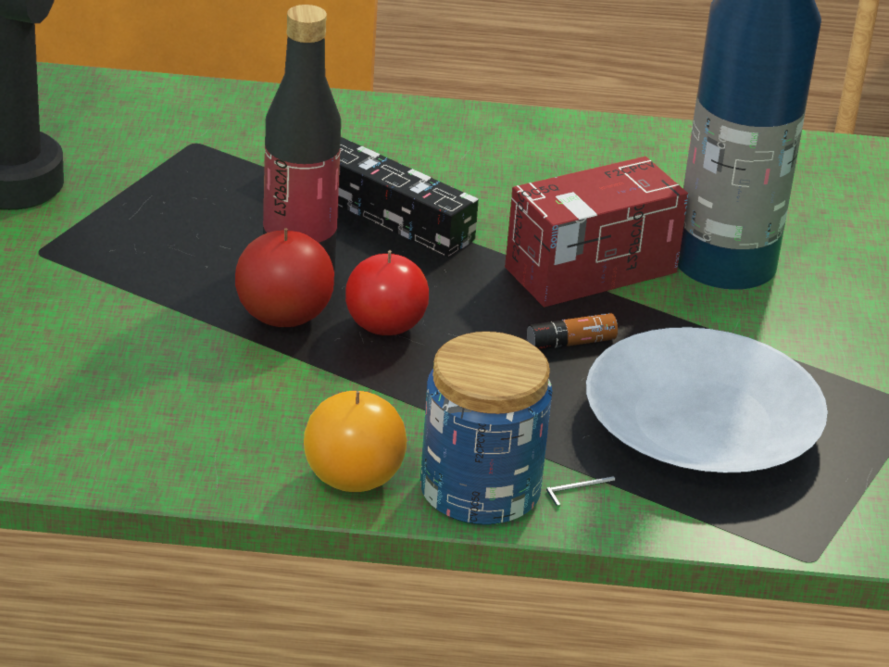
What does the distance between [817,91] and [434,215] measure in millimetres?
1966

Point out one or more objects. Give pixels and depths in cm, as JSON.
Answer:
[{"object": "box", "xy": [406, 200], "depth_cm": 185.4}, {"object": "plate", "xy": [707, 399], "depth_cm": 170.5}]

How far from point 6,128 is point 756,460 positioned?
2.239 feet

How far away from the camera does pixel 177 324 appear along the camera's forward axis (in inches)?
68.87

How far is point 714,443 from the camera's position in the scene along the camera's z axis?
166.0cm

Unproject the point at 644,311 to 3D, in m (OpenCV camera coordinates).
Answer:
(0.163, -0.018, 1.806)

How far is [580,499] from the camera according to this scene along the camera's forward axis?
5.256 feet

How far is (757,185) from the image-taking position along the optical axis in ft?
5.857

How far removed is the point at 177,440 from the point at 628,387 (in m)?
0.348

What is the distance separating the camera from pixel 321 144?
1.734 meters

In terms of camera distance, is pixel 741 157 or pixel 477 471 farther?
pixel 741 157

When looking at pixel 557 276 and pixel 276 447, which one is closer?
pixel 276 447

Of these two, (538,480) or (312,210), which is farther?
(312,210)

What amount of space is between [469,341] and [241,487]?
0.196 meters

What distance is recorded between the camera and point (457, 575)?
8.612ft

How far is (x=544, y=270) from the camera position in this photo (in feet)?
5.860

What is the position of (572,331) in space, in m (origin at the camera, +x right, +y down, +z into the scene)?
(0.101, -0.002, 1.746)

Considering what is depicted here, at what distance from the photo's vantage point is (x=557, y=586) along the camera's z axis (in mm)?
2620
